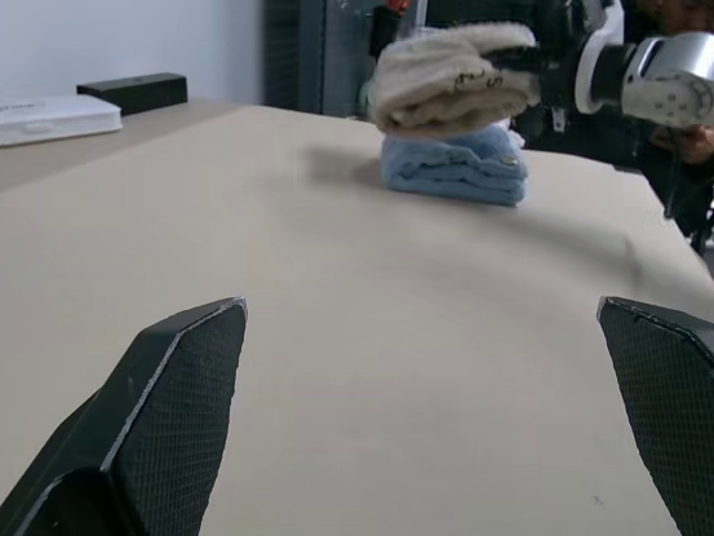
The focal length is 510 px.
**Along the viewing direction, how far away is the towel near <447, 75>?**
Looks like 0.451 m.

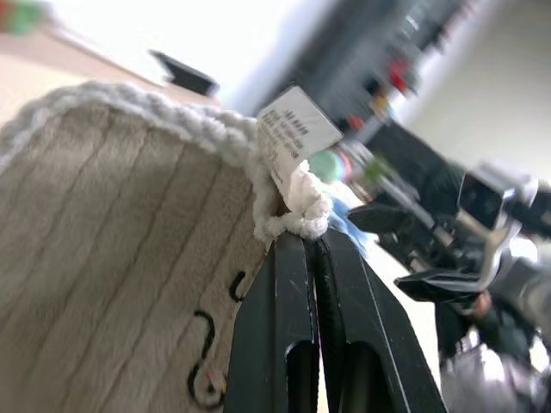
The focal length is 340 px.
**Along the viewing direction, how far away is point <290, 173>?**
Looks like 0.091 m.

